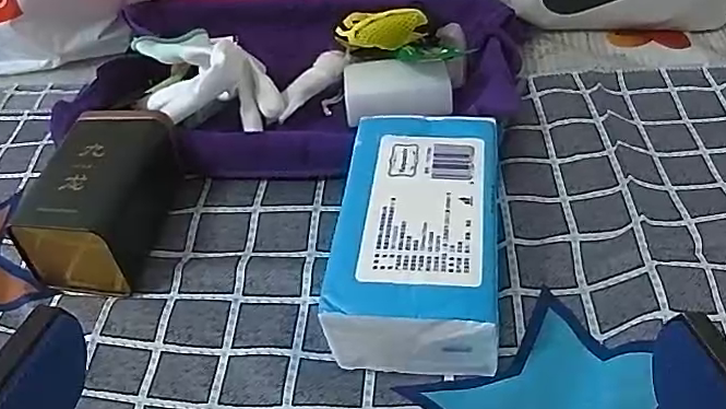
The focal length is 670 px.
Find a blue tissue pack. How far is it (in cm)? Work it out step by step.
Pixel: (420, 242)
Endpoints: (330, 242), (500, 248)
Apparent size = √((500 − 330)² + (248 − 242)²) = 170 px
Real size ≈ 9.1 cm
Distance from the camera = focal length × real size / apparent size = 670 × 9.1 / 170 = 35.9 cm
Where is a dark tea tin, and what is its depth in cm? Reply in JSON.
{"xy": [98, 203], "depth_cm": 38.8}
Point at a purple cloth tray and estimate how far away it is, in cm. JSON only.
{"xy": [271, 149], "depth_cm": 46.9}
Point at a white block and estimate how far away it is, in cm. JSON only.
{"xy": [399, 94], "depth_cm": 50.0}
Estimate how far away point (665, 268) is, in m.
0.370
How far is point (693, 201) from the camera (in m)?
0.422
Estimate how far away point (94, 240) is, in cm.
37.5
